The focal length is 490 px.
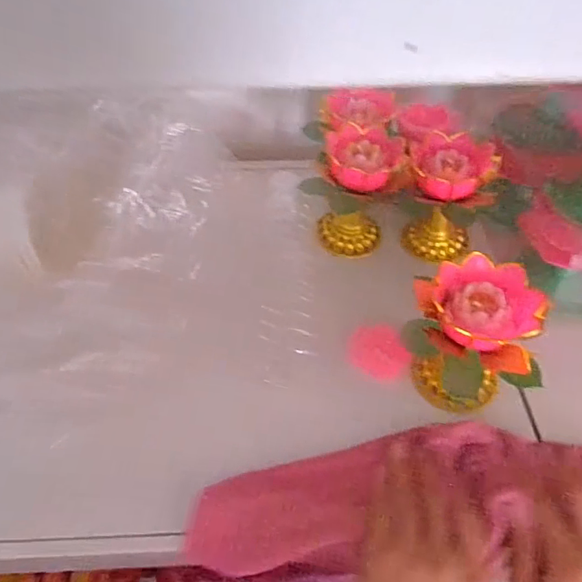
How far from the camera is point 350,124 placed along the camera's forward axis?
1.424ft

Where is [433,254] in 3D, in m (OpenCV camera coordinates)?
(0.136, -0.035, 0.468)

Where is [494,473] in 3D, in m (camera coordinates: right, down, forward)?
(0.131, 0.118, 0.318)

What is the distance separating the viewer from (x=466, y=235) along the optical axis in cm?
47.9

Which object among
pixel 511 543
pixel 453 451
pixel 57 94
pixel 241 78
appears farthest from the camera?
pixel 241 78

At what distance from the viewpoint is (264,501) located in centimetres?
32.4

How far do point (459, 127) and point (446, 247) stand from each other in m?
0.108

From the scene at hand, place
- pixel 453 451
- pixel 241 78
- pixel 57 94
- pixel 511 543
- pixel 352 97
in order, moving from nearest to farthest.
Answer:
1. pixel 511 543
2. pixel 453 451
3. pixel 57 94
4. pixel 352 97
5. pixel 241 78

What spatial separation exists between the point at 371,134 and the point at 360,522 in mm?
312

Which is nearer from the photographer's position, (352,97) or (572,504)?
(572,504)

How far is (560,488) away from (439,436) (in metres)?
0.078

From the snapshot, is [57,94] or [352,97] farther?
[352,97]

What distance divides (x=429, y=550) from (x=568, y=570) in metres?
0.082

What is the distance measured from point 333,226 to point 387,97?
0.433 ft

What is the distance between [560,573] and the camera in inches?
11.40

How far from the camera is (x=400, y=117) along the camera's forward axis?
45.0cm

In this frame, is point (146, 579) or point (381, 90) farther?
point (146, 579)

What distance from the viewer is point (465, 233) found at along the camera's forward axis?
0.478 metres

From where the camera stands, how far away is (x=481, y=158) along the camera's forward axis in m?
0.415

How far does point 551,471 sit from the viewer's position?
321mm

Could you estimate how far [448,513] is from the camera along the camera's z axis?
0.994ft

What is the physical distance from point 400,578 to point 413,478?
0.059m

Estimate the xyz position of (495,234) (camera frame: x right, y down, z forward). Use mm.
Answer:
(200, -55, 479)
